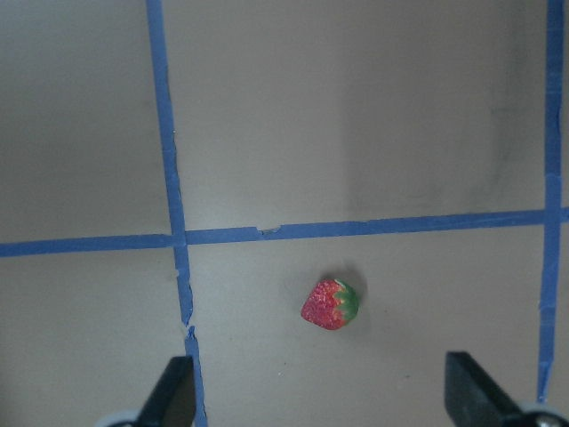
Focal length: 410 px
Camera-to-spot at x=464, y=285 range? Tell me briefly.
Roughly 272mm from the viewpoint.
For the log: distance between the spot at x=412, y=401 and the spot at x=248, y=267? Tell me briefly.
Looks like 149mm.
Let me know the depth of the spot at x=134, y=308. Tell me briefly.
About 293mm from the camera.
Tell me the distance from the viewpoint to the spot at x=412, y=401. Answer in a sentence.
Its depth is about 289mm.
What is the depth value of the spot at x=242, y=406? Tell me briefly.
Estimated at 300mm.
